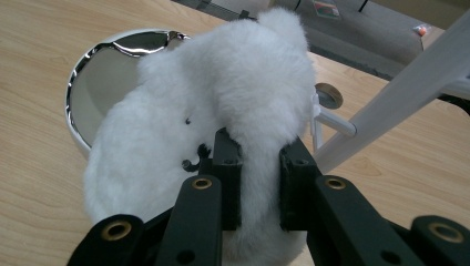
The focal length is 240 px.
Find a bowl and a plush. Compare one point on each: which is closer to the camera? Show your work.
Bowl: pixel (103, 74), depth ≈ 19.4 cm
Plush: pixel (249, 80), depth ≈ 9.5 cm
Depths: 9.5 < 19.4
Closer: plush
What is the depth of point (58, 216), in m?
0.214
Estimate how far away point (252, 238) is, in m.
0.084
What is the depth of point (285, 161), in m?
0.082
